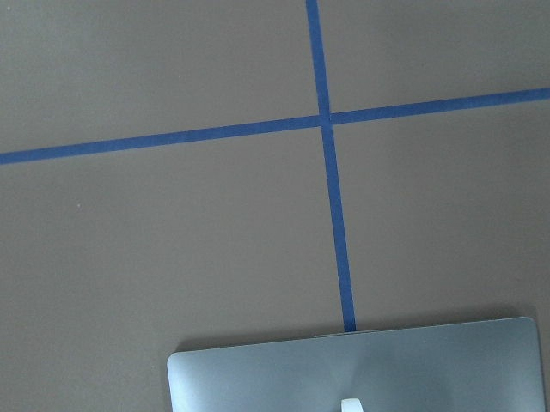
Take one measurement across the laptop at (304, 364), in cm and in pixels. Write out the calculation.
Actual span ≈ 30.7 cm
Edge pixels: (168, 364), (540, 364)
Span in the image = 540 - 168 = 372 px
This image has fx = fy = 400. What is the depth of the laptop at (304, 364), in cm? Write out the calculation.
Depth = focal length × actual span / span in the image = 400 × 30.7 / 372 = 33.0 cm
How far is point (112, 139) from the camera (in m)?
0.346
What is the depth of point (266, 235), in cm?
34.1
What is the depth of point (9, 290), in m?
0.352
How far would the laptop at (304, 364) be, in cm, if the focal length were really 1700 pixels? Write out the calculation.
Depth = focal length × actual span / span in the image = 1700 × 30.7 / 372 = 140.3 cm
